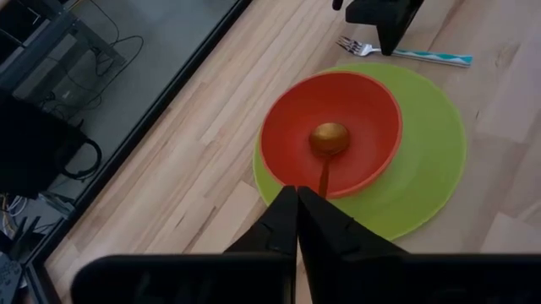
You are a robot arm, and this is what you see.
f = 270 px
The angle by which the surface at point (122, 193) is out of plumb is 90 deg.
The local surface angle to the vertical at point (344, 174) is 75 deg.
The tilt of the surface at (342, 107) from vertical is 35 deg.
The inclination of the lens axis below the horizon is 54 deg.
